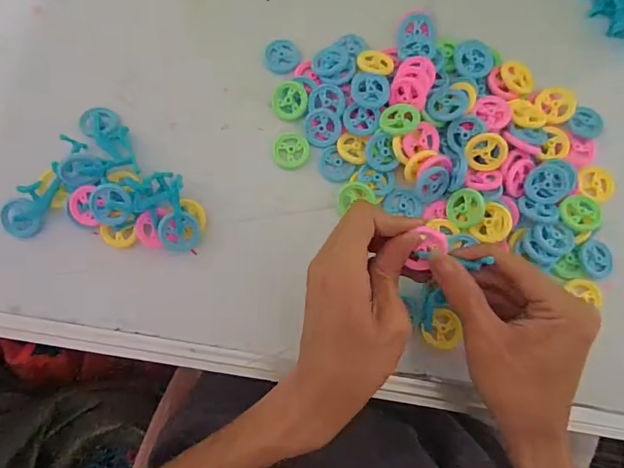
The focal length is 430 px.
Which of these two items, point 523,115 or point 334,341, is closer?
point 334,341

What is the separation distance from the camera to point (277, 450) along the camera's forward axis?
24.7 cm

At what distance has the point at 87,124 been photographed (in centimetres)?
33.5

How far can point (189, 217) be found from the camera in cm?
32.1

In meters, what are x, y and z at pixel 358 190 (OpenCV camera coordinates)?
(0.036, -0.033, 0.336)

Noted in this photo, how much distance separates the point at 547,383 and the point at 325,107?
0.239m

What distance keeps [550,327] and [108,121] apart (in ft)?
1.109

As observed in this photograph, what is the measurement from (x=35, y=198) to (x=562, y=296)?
361 mm

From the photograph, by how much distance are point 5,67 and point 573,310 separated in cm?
45.0

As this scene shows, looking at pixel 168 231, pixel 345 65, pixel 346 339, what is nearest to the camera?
pixel 346 339

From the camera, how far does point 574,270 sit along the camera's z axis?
0.333m

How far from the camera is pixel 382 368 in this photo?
0.240 metres

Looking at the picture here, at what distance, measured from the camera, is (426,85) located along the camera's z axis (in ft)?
1.079

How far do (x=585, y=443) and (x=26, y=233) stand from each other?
1.809 ft

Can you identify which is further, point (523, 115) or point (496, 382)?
point (523, 115)

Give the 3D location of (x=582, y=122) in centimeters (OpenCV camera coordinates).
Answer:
(21.7, -8.9, 35.4)

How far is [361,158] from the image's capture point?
1.113 feet

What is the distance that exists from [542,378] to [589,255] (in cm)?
13.6

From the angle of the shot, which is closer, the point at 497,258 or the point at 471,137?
the point at 497,258

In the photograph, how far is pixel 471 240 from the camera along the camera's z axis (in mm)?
321

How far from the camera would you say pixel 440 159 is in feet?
1.073

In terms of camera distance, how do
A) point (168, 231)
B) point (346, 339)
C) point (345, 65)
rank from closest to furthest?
point (346, 339)
point (168, 231)
point (345, 65)

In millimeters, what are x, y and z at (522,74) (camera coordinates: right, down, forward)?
(167, -127, 348)
